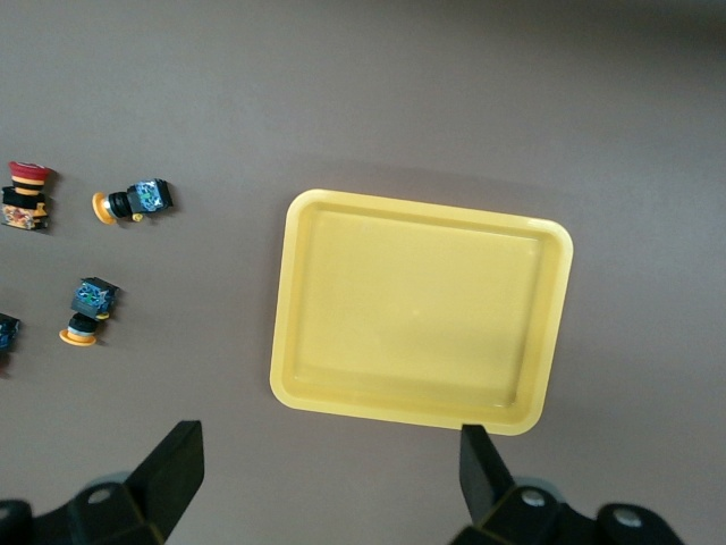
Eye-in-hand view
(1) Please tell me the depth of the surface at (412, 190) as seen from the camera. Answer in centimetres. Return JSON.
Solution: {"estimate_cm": 52.4}
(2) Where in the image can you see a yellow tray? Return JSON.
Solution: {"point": [419, 305]}
